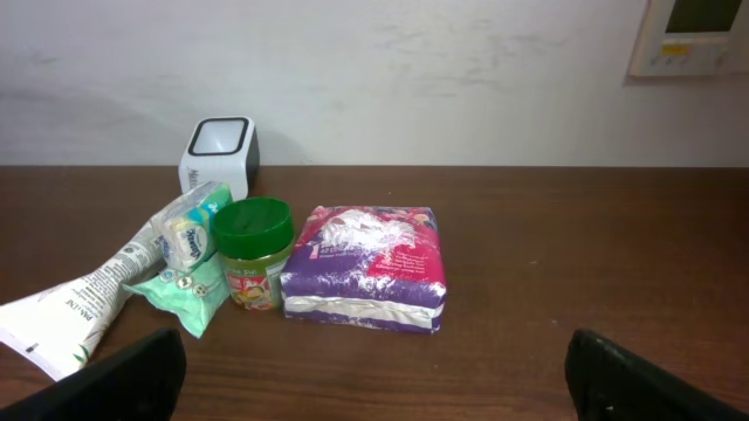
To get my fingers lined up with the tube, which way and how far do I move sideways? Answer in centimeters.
23.4 cm to the left

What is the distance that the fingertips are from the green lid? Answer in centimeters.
23.5 cm

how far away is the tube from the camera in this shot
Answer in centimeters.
27.7 cm

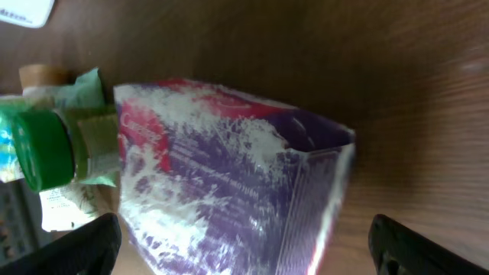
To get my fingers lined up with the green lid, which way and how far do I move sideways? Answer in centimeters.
15.0 cm to the left

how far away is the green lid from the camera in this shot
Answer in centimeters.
18.3 cm

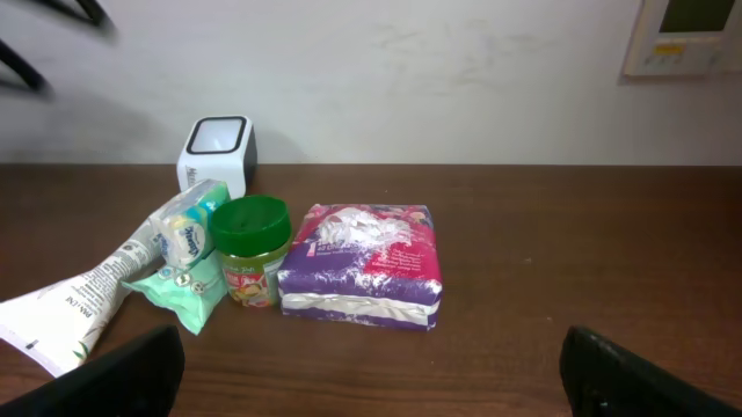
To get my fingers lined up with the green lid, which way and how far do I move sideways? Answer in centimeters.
9.7 cm to the left

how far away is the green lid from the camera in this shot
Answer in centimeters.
31.0 cm

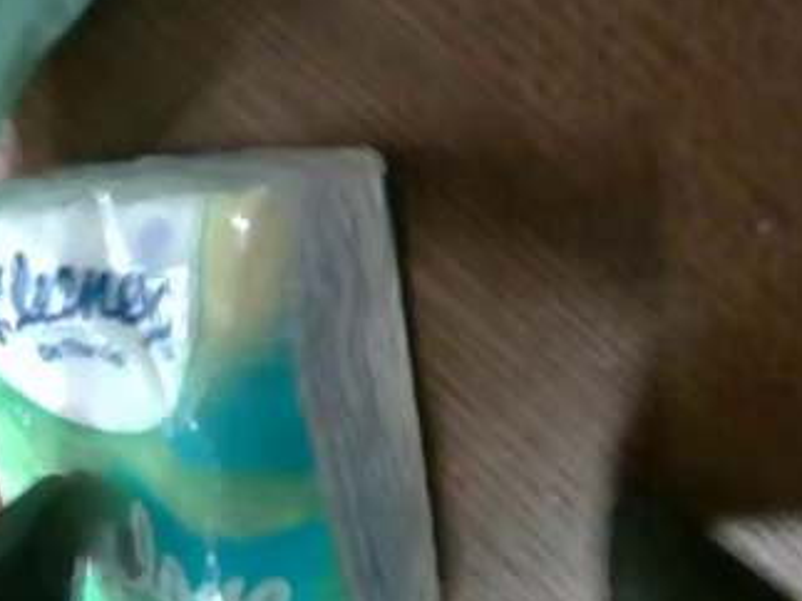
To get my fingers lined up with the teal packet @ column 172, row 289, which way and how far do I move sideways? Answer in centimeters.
1.5 cm to the left

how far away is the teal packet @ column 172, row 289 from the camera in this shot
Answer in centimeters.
7.7 cm

